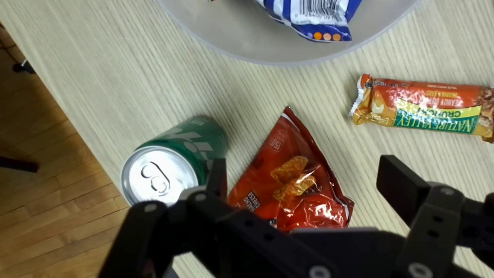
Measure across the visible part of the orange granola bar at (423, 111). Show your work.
Physical size ≈ 3.9 cm
Endpoints: (421, 129), (427, 82)
Size in the image = √((427 - 421)² + (129 - 82)²) = 47 px
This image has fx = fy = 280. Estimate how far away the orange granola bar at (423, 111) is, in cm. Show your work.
Depth = focal length · physical size / size in the image = 280 · 3.9 / 47 = 23.2 cm
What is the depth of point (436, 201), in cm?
10.4
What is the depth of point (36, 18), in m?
0.271
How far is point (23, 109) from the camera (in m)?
1.091
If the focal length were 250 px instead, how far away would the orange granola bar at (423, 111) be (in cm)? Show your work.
Depth = focal length · physical size / size in the image = 250 · 3.9 / 47 = 20.7 cm
